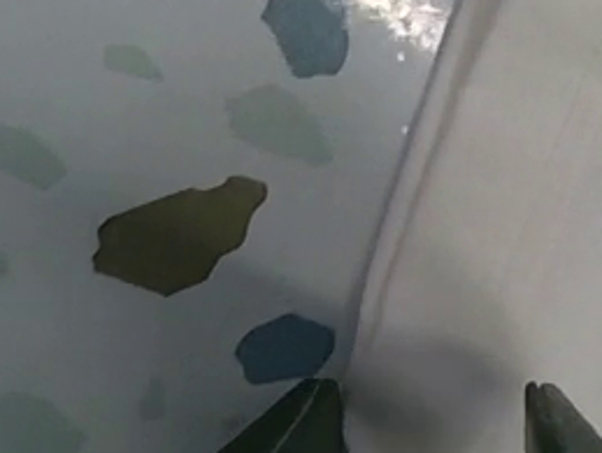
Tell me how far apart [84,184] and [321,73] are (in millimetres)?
38

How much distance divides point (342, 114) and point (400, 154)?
0.037ft

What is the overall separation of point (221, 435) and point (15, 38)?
0.067 m

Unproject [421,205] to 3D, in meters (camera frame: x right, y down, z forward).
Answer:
(0.020, -0.003, 0.147)

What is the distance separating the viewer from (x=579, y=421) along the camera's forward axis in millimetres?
118

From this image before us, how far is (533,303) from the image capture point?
156mm

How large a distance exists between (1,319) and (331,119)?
5.6cm

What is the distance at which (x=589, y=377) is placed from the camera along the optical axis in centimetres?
16.2

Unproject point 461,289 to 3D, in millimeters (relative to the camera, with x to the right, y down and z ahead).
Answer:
(27, 11, 152)

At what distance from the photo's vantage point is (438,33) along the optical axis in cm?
14.1

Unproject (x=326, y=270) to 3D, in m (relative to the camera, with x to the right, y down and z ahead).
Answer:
(0.004, 0.007, 0.147)

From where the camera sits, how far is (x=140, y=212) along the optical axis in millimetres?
139

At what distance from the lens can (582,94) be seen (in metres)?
0.148

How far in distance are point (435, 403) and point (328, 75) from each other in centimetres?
6.0

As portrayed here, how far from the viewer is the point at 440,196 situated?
147 mm

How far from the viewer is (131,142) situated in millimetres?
136

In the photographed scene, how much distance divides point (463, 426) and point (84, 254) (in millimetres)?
70

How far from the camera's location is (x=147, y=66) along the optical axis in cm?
13.4
